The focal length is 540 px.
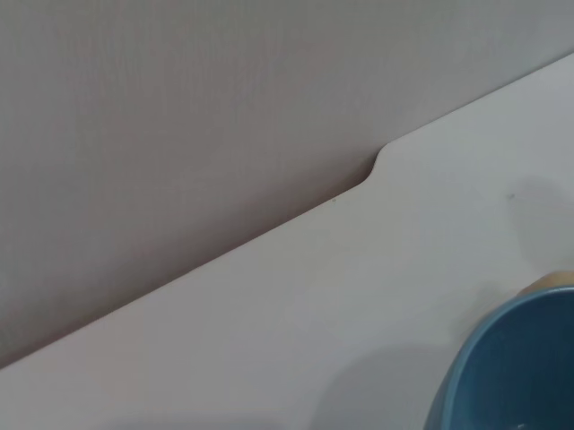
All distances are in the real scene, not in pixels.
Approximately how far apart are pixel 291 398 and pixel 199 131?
6.25 inches

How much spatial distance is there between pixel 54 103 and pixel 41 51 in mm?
26

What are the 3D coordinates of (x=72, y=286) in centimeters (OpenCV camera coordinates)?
(-12.4, 4.1, 32.8)

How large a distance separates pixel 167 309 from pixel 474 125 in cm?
32.2

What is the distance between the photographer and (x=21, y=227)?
0.280 metres

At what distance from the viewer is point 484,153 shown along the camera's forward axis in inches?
18.29

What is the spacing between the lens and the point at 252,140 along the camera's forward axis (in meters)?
0.350

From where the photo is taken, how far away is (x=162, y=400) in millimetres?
292

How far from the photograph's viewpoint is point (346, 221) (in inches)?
15.59

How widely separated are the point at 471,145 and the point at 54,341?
0.358 meters

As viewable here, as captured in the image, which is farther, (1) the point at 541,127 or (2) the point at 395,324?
(1) the point at 541,127

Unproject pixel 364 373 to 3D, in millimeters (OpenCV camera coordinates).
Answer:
(47, 89, 312)

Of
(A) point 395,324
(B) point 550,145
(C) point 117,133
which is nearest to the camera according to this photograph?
(C) point 117,133

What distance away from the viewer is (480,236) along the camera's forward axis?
39.5 cm

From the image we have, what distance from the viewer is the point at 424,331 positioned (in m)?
0.334

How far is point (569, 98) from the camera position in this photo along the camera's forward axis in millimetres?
536

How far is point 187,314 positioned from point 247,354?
45 mm

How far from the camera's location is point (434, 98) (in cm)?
46.8

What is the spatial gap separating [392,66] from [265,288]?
18.7cm

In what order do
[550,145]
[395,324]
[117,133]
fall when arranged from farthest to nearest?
[550,145] > [395,324] > [117,133]

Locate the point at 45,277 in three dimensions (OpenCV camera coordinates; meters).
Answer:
(-0.133, 0.034, 0.311)

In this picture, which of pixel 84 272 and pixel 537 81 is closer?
pixel 84 272

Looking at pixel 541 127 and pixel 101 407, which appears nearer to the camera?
pixel 101 407
